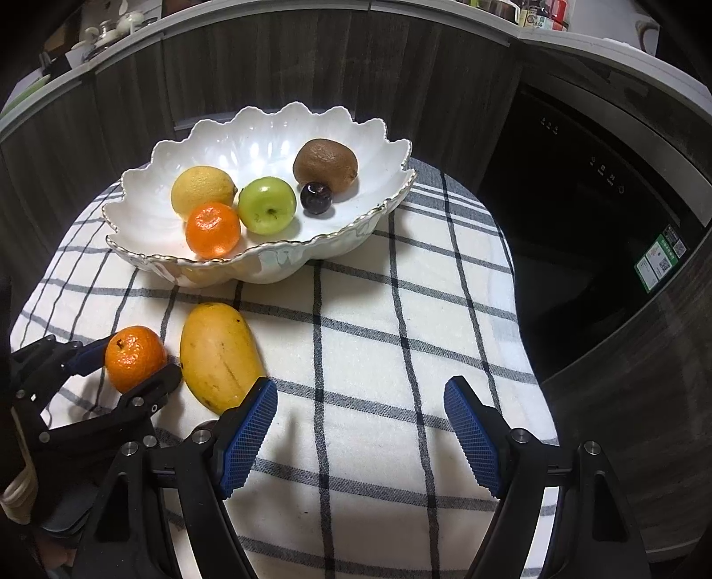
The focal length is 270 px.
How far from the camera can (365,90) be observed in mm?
537

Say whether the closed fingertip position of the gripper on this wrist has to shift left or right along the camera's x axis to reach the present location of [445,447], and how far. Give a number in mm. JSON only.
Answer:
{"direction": "right", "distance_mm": 49}

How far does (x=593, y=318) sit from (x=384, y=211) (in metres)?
0.367

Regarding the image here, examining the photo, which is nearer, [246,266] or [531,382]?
[246,266]

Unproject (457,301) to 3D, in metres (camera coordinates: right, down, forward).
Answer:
(0.076, -0.004, 0.205)

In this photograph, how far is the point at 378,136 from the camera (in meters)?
0.243

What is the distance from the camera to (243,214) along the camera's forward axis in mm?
189

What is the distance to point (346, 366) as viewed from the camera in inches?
6.60

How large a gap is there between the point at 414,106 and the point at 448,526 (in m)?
0.792

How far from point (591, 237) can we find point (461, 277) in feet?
0.960

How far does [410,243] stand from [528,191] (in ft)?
1.442

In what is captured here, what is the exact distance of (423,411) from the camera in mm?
155

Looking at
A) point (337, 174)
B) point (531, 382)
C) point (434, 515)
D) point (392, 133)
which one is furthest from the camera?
point (392, 133)

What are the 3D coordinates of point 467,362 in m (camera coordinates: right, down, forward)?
(0.074, 0.038, 0.176)

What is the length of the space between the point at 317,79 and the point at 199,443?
766mm

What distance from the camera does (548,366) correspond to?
1.311ft

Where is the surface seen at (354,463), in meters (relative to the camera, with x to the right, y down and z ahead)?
(-0.003, 0.086, 0.134)

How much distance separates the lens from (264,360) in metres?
0.164

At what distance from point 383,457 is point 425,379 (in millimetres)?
56

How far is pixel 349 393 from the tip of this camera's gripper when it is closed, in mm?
33

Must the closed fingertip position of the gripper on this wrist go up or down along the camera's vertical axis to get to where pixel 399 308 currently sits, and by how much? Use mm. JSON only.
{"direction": "up", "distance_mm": 36}

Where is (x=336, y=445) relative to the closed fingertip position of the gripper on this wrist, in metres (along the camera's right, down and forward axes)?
(-0.014, 0.040, 0.010)

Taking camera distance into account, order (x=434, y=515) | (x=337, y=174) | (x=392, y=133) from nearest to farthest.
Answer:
1. (x=434, y=515)
2. (x=337, y=174)
3. (x=392, y=133)

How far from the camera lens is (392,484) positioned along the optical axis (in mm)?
128

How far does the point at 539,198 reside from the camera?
436mm

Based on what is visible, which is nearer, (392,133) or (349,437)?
(349,437)
